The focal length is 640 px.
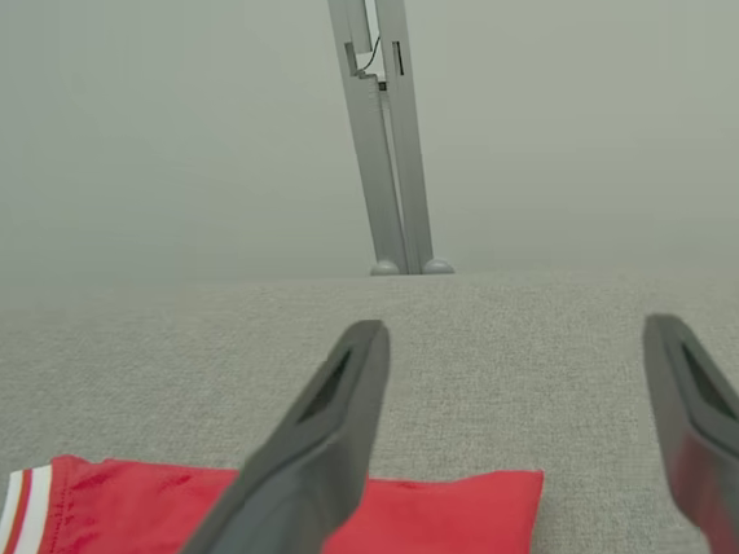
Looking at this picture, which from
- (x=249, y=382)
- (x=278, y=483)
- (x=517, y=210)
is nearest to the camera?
(x=278, y=483)

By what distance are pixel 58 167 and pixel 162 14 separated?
0.821ft

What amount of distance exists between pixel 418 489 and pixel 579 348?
0.508 ft

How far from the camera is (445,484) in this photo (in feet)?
0.880

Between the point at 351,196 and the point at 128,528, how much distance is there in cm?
56.6

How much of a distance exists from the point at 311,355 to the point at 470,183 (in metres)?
0.410

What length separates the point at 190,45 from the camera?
0.757 metres

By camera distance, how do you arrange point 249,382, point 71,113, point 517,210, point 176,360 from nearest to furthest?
point 249,382, point 176,360, point 517,210, point 71,113

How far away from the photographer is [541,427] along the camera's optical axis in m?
0.312

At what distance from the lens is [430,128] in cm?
73.5

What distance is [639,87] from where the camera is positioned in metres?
0.652

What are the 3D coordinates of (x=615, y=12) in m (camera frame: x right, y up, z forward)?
(0.252, 0.274, 0.627)

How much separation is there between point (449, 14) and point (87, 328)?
0.457 meters

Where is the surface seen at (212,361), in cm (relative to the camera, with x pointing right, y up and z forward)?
(-9.4, -5.3, 41.8)

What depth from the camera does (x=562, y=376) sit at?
1.138 feet

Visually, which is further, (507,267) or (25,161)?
(25,161)

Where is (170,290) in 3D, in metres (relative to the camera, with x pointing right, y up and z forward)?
(-0.156, -0.011, 0.548)

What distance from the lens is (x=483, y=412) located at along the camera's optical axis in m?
0.331

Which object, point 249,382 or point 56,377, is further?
point 56,377

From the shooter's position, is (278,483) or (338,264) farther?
(338,264)

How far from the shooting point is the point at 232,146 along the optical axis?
0.803 metres

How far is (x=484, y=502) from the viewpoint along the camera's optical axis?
250 millimetres

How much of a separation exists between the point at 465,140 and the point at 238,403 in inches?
18.12
